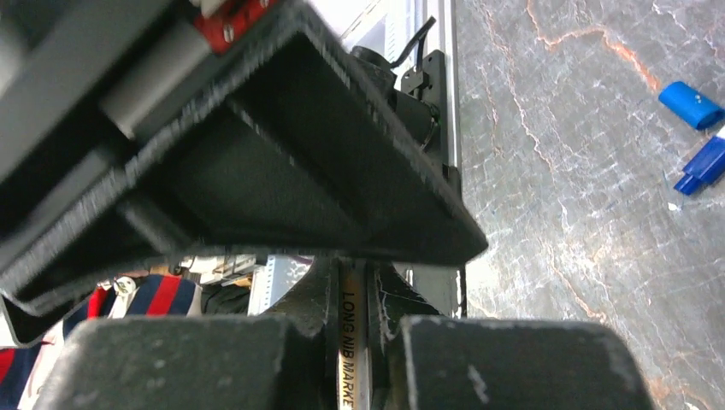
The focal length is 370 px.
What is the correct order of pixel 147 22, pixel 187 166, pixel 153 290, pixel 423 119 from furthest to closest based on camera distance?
pixel 153 290
pixel 423 119
pixel 187 166
pixel 147 22

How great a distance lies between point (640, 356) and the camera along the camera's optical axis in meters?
0.217

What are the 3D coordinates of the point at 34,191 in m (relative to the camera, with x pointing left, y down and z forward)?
(0.072, -0.003, 0.081)

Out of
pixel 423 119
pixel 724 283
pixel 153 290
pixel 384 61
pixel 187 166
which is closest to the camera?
pixel 187 166

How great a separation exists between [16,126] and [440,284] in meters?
0.335

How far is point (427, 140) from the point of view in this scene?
1.303 ft

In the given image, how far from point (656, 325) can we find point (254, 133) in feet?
0.824

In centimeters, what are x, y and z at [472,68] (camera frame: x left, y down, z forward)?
(-11.9, -14.7, 39.2)

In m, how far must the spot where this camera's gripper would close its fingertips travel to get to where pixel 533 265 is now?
0.195

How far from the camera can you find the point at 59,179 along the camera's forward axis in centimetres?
8.2

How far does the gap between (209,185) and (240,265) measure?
77.7 centimetres

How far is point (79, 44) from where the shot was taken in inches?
2.68

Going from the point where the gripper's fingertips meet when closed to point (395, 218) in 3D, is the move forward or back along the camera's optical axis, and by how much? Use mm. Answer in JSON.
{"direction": "back", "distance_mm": 47}

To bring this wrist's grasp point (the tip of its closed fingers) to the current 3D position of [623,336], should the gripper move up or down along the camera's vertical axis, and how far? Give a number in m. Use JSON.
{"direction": "down", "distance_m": 0.064}

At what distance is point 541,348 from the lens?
0.106 feet

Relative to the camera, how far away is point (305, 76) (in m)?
0.081

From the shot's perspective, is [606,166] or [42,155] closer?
[42,155]

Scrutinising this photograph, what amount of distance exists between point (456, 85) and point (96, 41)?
39.1 cm

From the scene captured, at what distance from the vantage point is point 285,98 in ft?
0.275

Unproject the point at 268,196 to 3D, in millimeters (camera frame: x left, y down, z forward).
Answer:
(24, -2, 96)

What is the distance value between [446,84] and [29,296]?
1.335 feet

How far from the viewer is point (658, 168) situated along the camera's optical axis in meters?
0.231

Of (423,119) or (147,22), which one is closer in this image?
(147,22)

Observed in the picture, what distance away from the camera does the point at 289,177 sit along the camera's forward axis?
0.093 m

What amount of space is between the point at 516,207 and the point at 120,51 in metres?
0.300

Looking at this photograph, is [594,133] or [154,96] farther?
[594,133]

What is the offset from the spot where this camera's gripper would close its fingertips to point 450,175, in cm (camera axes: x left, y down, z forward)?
(-9.4, -4.8, 23.1)
